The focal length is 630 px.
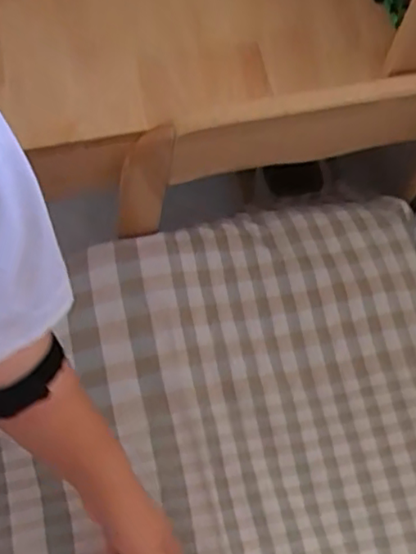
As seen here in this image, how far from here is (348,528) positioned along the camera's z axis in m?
0.63

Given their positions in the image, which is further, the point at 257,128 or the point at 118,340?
the point at 118,340

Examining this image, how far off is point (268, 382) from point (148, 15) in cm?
42.1

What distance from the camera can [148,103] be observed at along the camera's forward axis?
63.4 cm

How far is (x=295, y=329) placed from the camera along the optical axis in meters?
0.71

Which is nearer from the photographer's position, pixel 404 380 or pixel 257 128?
pixel 257 128

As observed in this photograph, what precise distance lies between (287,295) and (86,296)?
0.767ft

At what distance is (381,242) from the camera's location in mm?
764

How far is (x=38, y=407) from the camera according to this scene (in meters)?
0.48

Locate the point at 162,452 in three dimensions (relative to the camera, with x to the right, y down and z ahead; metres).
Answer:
(-0.049, 0.187, 0.660)

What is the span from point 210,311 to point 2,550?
32.5 cm

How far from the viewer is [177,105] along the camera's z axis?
63.2cm

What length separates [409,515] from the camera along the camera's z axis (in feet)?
2.09

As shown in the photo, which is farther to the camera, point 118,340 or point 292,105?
point 118,340

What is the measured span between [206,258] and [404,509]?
1.119ft

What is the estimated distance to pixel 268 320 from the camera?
717 mm

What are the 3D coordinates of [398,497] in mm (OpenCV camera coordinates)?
(197, 228, 644)

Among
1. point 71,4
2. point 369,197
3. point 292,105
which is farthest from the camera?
point 369,197

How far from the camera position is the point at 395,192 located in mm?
844

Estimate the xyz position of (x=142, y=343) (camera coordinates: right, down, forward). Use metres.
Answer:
(-0.074, 0.075, 0.698)

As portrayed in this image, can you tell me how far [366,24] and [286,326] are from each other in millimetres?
340

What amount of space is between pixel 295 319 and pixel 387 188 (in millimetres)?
255

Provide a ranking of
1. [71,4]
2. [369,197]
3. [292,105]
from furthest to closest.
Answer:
[369,197] > [71,4] > [292,105]
